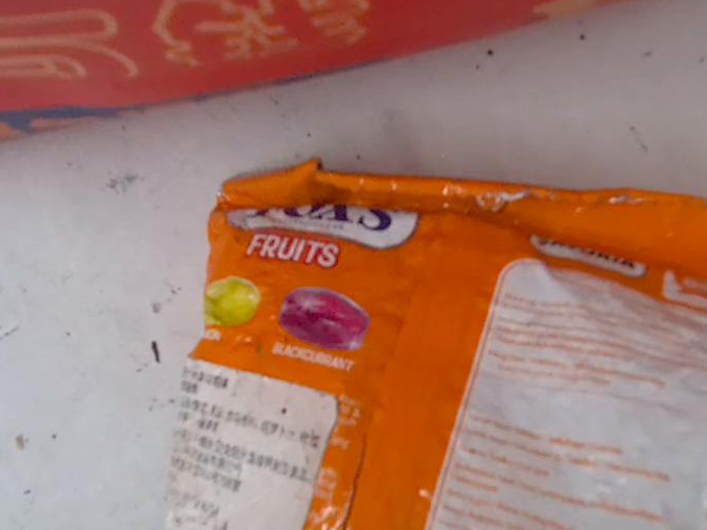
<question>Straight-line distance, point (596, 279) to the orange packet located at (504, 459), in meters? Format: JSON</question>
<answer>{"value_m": 0.038}</answer>
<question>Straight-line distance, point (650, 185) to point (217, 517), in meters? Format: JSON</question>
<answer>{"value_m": 0.129}</answer>
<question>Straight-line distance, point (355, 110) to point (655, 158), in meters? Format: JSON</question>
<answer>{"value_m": 0.077}</answer>
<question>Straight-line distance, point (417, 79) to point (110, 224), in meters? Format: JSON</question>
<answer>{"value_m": 0.078}</answer>
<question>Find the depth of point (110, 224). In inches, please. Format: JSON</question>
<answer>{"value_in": 6.5}</answer>
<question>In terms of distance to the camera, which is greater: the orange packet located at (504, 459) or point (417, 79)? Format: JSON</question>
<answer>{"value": "point (417, 79)"}</answer>
